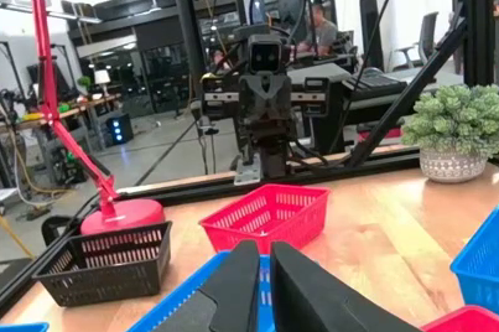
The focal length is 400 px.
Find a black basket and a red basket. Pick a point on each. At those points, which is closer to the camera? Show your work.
Black basket: at (105, 268), depth: about 46.0 cm
Red basket: at (263, 218), depth: about 60.7 cm
Depths: 46.0 < 60.7
Answer: black basket
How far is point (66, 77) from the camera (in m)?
4.58
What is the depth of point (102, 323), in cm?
44.2
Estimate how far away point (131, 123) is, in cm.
511.6
